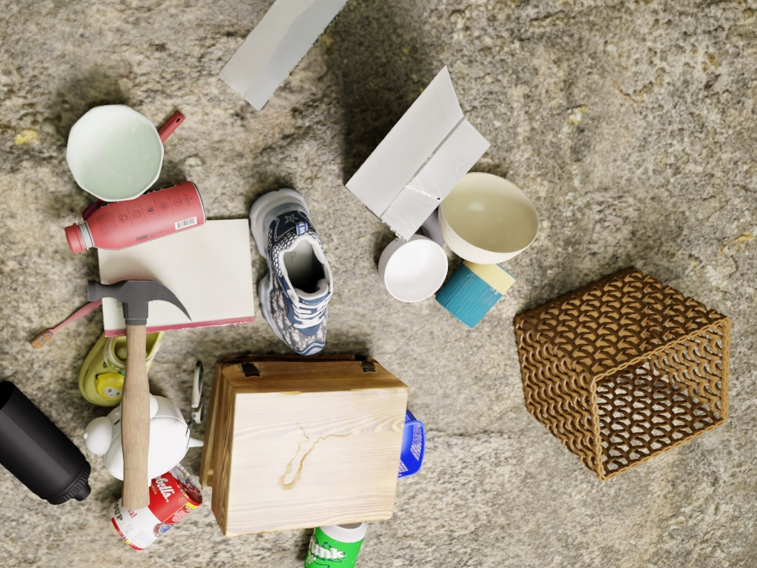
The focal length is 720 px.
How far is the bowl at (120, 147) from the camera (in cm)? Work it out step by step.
Opposite edges: (65, 153), (163, 153)
Actual span parallel to the image plane ≈ 12.2 cm
Span in pixels = 163 − 65 = 98 px
Depth = focal length × actual span ÷ span in pixels = 720 × 12.2 ÷ 98 = 89.6 cm
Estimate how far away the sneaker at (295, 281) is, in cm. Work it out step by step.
Opposite edges: (286, 187), (305, 355)
Actual span parallel to the image plane ≈ 24.0 cm
Span in pixels = √((305 − 286)² + (355 − 187)²) = 169 px
Depth = focal length × actual span ÷ span in pixels = 720 × 24.0 ÷ 169 = 102.2 cm
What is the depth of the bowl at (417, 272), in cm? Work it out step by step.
Opposite edges: (378, 268), (448, 268)
Actual span parallel to the image plane ≈ 10.8 cm
Span in pixels = 448 − 378 = 70 px
Depth = focal length × actual span ÷ span in pixels = 720 × 10.8 ÷ 70 = 111.1 cm
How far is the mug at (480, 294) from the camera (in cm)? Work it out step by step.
Opposite edges: (497, 264), (453, 316)
Actual span parallel to the image plane ≈ 11.0 cm
Span in pixels = √((497 − 453)² + (316 − 264)²) = 68 px
Depth = focal length × actual span ÷ span in pixels = 720 × 11.0 ÷ 68 = 116.5 cm
